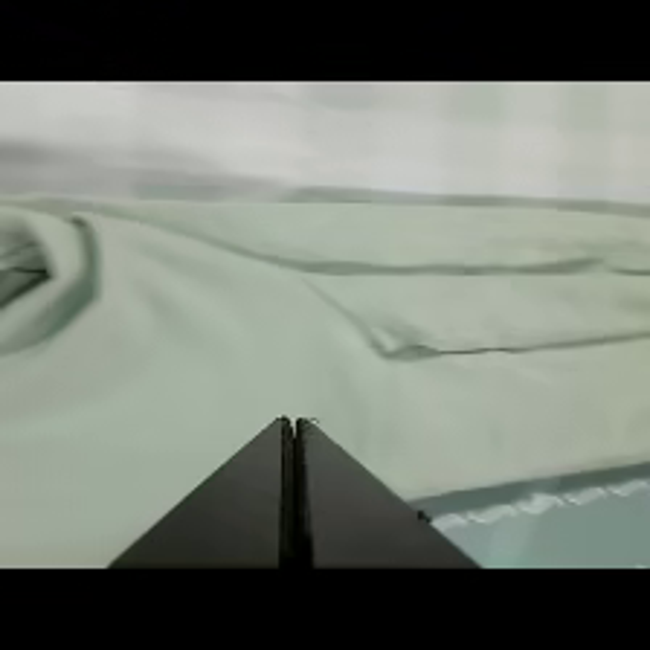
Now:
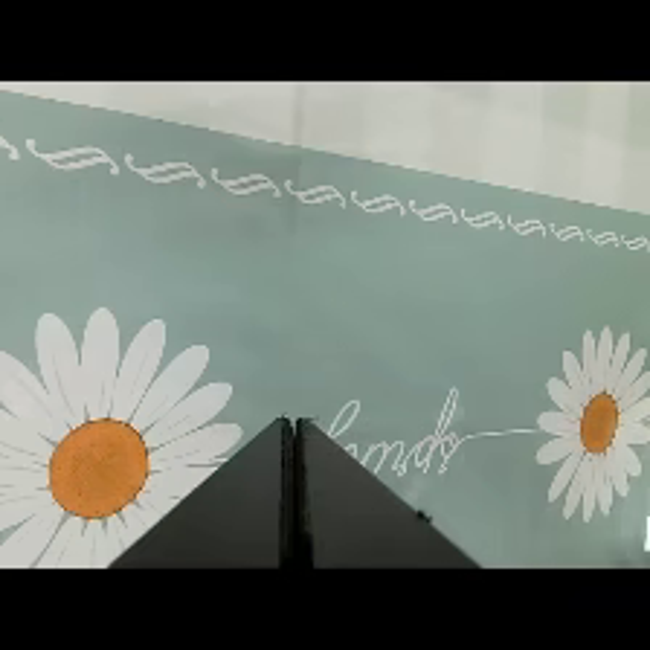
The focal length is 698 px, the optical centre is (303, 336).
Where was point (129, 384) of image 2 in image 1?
out of view
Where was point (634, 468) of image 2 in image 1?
out of view
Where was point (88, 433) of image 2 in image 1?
out of view
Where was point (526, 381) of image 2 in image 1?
out of view
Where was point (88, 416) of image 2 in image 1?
out of view
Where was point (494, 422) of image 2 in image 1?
out of view
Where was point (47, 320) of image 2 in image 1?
out of view
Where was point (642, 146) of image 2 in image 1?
out of view
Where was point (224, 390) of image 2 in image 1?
out of view
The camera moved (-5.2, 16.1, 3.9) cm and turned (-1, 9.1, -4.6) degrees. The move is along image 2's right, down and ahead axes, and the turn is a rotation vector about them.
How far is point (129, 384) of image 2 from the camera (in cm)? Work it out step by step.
Same point in image 1: out of view, so can't triangulate
Depth ≈ 26.3 cm
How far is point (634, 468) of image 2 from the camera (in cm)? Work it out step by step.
Same point in image 1: out of view, so can't triangulate
Depth ≈ 45.1 cm
